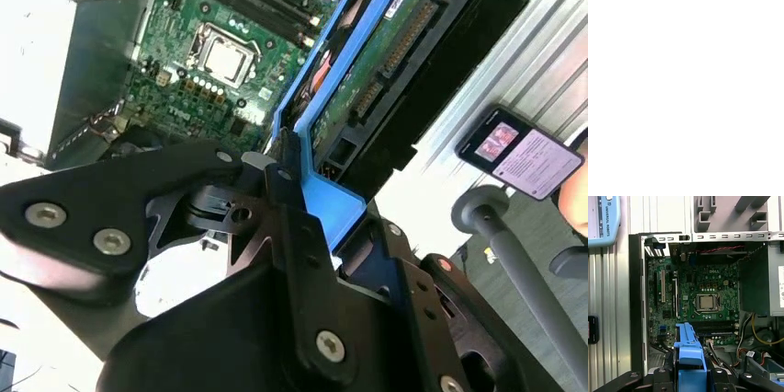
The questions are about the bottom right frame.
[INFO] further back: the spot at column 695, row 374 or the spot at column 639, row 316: spot at column 639, row 316
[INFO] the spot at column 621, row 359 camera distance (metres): 0.445
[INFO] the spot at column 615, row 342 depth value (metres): 0.445
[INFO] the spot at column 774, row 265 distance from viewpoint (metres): 0.311
